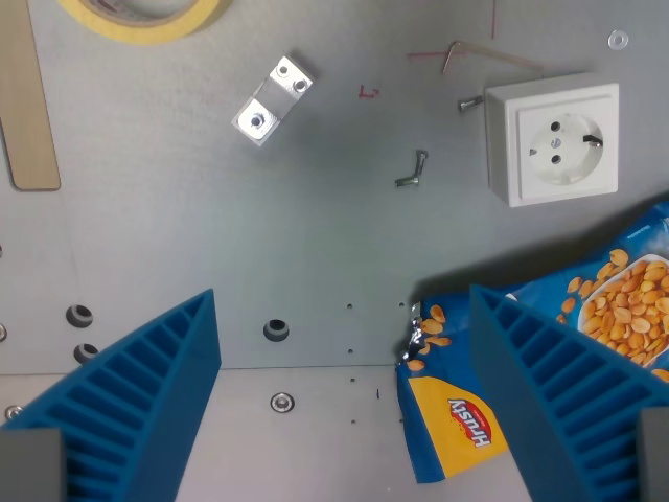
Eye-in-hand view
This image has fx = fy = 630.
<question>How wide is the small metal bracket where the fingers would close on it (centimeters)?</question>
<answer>2.1 centimeters</answer>
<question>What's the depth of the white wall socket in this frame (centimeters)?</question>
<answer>36.1 centimeters</answer>
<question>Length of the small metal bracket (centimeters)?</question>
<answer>5.2 centimeters</answer>
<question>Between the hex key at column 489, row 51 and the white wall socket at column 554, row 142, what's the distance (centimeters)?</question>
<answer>6.5 centimeters</answer>
